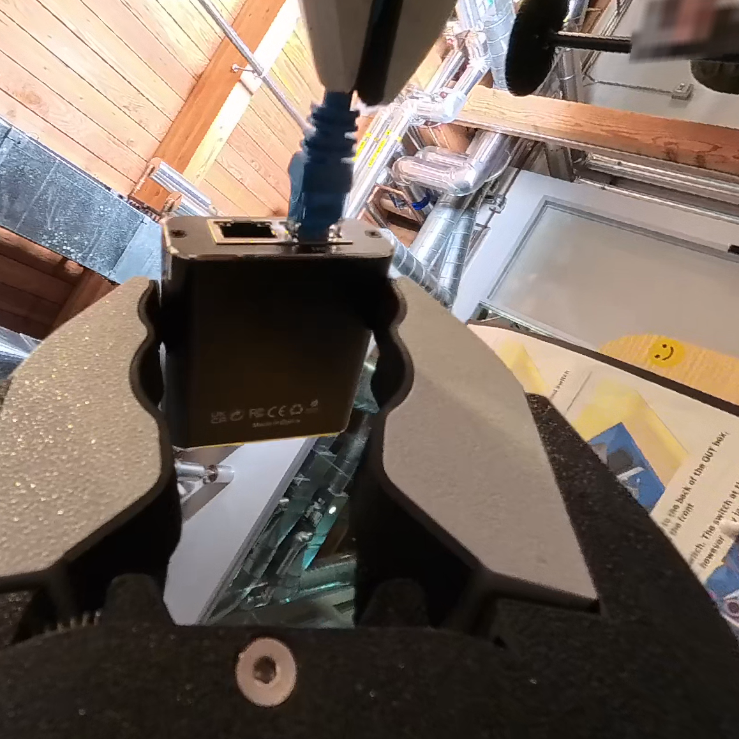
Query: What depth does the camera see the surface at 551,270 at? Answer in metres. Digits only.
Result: 4.238
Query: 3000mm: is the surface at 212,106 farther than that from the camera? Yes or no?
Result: no
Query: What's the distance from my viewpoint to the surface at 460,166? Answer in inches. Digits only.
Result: 136.9
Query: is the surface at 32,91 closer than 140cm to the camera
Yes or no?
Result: no
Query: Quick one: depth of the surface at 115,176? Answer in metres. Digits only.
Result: 2.360
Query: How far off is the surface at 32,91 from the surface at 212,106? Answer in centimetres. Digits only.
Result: 84.2
